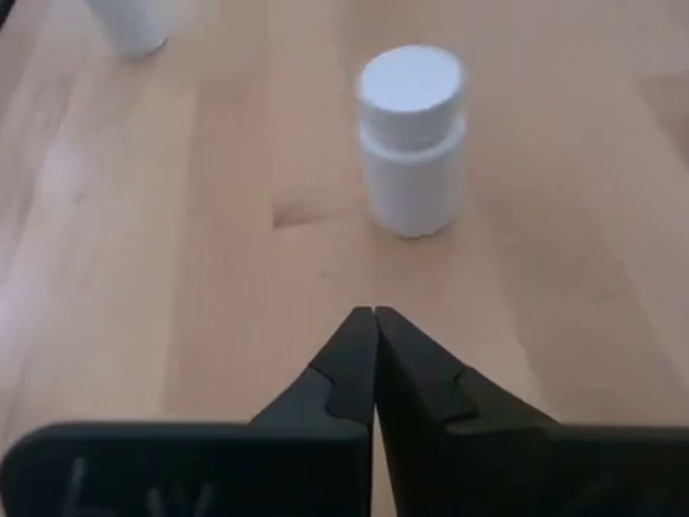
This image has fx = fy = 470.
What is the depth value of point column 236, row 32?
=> Close to 0.333 m.
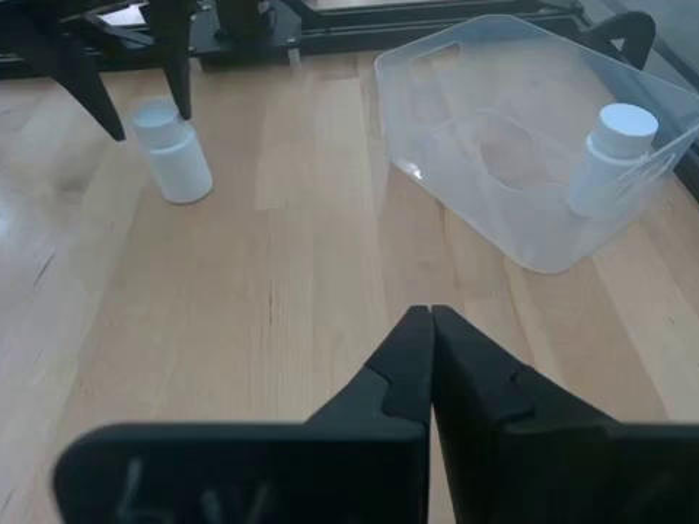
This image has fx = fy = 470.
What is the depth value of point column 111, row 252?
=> Close to 0.358 m.
